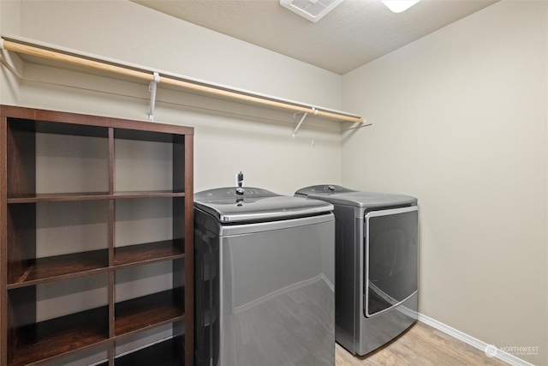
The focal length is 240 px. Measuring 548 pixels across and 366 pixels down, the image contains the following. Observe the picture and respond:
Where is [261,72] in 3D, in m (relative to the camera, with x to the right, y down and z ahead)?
(-0.11, -1.01, 2.16)

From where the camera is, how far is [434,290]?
1.93 metres

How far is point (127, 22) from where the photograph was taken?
1.57 metres

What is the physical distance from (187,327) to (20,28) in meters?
1.92

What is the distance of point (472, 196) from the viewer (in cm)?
172

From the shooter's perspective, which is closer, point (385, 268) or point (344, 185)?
point (385, 268)

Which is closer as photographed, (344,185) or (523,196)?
(523,196)

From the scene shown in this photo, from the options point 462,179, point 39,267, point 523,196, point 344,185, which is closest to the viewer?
point 39,267

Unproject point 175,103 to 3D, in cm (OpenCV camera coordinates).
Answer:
(-72, -59, 173)

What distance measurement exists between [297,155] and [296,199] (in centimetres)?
94

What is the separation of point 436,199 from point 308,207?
1240 mm

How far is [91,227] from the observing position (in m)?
1.45

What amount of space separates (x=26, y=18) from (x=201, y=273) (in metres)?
1.74

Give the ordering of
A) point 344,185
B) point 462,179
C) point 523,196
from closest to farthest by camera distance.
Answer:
1. point 523,196
2. point 462,179
3. point 344,185

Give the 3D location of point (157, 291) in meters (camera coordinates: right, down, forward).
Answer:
(-0.81, 0.75, 1.64)

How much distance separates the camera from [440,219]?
1894 millimetres

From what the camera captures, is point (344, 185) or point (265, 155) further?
point (344, 185)

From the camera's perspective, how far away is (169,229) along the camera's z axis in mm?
1684

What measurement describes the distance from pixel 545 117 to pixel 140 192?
8.31 feet

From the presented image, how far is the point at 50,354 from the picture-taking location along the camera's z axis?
1078 mm

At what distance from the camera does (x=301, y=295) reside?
1.33 meters

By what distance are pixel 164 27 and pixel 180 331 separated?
6.80 feet

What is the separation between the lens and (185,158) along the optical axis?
136cm
